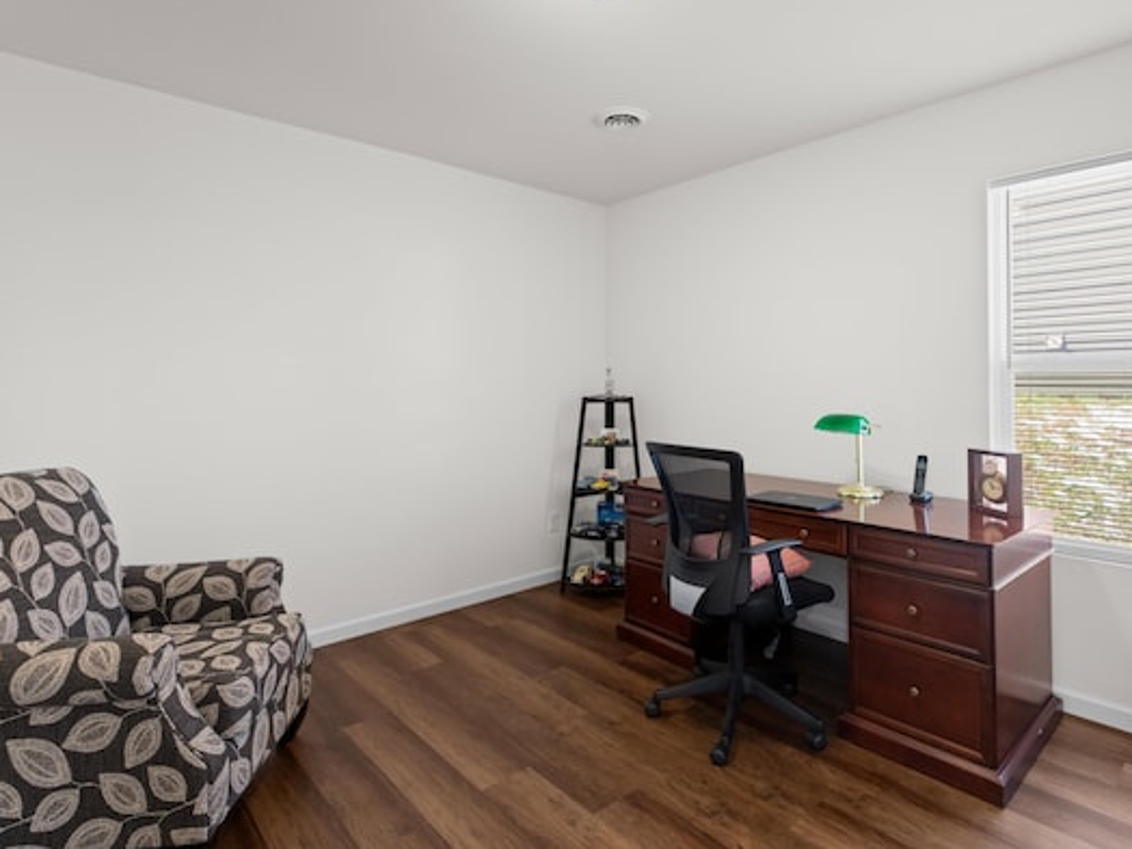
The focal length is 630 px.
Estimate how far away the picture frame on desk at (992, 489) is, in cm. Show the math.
Opposite edges: (996, 451), (996, 518)
Physical span ≈ 24.9 cm
Apparent span = 518 - 451 = 67 px
Distance = focal length * physical span / apparent span = 630 * 24.9 / 67 = 234.1 cm
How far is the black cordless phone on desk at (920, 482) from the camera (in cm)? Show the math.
Opposite edges: (921, 453), (920, 504)
Physical span ≈ 20.9 cm
Apparent span = sqrt((921 - 920)^2 + (504 - 453)^2) = 51 px
Distance = focal length * physical span / apparent span = 630 * 20.9 / 51 = 258.2 cm
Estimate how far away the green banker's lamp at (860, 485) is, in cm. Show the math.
Opposite edges: (841, 413), (856, 500)
Physical span ≈ 37.7 cm
Apparent span = sqrt((856 - 841)^2 + (500 - 413)^2) = 88 px
Distance = focal length * physical span / apparent span = 630 * 37.7 / 88 = 269.9 cm
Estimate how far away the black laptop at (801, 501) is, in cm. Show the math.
Opposite edges: (750, 496), (842, 506)
Physical span ≈ 38.7 cm
Apparent span = sqrt((842 - 750)^2 + (506 - 496)^2) = 93 px
Distance = focal length * physical span / apparent span = 630 * 38.7 / 93 = 262.2 cm
